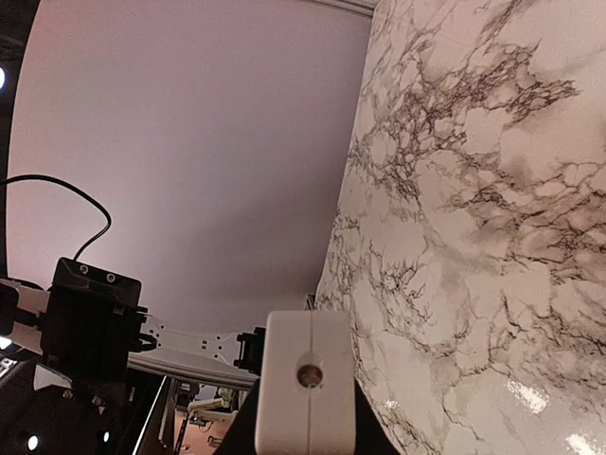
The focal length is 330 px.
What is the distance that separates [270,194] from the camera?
2.417 ft

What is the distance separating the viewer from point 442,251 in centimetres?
26.2

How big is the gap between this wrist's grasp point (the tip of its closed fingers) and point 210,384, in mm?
865

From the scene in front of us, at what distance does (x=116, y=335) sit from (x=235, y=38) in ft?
2.28

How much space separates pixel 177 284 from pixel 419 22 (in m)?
0.75

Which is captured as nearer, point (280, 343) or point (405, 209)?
point (280, 343)

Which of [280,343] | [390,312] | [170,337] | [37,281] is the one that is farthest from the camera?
[37,281]

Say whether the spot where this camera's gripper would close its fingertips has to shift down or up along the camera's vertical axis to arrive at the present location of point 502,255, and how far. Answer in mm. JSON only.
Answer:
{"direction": "up", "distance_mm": 31}

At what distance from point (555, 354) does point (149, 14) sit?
3.037ft

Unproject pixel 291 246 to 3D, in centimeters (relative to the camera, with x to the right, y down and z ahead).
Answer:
(-1.0, 5.1, 76.4)

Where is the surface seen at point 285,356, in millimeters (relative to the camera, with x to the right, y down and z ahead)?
(-2, 28, 65)

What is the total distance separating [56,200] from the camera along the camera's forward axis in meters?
0.70

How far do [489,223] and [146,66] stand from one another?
2.528 feet

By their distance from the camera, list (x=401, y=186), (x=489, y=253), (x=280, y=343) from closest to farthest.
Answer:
1. (x=280, y=343)
2. (x=489, y=253)
3. (x=401, y=186)

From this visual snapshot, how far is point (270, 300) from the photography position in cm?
79.3

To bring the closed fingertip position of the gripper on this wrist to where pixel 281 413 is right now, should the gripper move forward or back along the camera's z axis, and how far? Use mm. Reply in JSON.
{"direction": "back", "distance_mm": 38}

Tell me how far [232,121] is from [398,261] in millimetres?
515

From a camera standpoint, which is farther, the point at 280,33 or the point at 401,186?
the point at 280,33

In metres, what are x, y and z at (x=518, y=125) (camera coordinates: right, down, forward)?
(0.153, -0.068, 0.181)

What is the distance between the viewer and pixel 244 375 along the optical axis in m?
0.83

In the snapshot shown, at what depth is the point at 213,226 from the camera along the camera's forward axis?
0.74 metres

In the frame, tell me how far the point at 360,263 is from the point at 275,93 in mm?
443

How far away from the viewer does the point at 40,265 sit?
733 mm

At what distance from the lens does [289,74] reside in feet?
2.27

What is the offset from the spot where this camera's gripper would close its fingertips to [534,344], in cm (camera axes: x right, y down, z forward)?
(13.1, 1.5, 4.6)

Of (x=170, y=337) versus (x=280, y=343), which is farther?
(x=170, y=337)

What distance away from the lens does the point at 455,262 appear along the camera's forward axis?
238 millimetres
